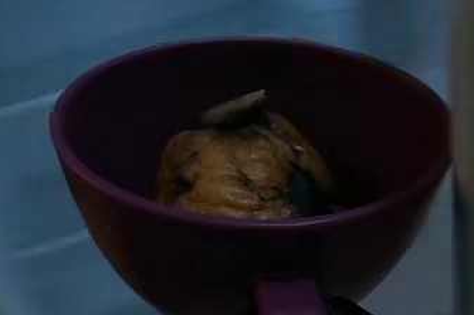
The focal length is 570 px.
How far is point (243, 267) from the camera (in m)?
0.105
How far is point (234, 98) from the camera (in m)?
0.179
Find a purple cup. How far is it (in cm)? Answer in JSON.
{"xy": [210, 268], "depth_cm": 10.7}
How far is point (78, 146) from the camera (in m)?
0.143
